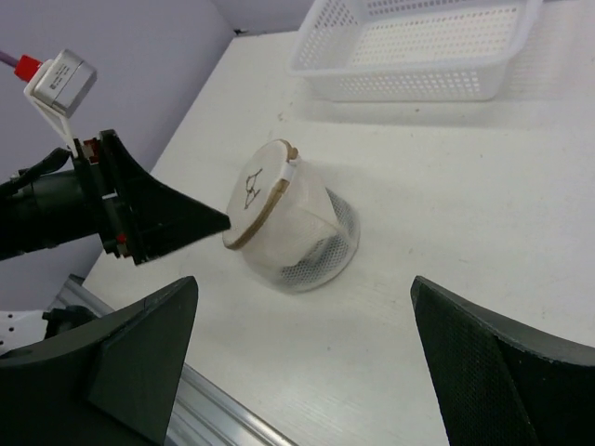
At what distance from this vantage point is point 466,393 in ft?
0.319

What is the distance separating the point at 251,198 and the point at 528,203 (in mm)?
332

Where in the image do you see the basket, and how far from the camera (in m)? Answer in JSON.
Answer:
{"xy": [408, 85], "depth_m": 0.515}

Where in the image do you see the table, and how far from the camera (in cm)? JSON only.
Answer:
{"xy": [484, 232], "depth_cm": 43.1}

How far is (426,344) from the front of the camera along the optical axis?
0.425 feet

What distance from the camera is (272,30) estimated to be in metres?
0.892

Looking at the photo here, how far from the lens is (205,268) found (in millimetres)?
619

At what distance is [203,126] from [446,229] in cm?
58.7

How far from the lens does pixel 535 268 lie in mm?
390

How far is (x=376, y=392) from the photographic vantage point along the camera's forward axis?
0.411 meters

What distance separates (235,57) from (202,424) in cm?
78.8

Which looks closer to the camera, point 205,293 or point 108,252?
point 108,252

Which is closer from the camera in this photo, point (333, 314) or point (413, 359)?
point (413, 359)

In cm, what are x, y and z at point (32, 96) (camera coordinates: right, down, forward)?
(-18.8, -9.1, 24.8)

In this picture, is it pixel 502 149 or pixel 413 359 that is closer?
pixel 413 359

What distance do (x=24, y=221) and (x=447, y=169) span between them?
46.2cm

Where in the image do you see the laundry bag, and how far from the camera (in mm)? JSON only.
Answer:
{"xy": [296, 227], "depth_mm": 438}

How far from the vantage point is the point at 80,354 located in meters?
0.072

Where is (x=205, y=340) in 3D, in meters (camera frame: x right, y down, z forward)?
(-0.151, 0.170, 0.555)

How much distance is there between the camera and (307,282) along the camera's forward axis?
0.502 metres
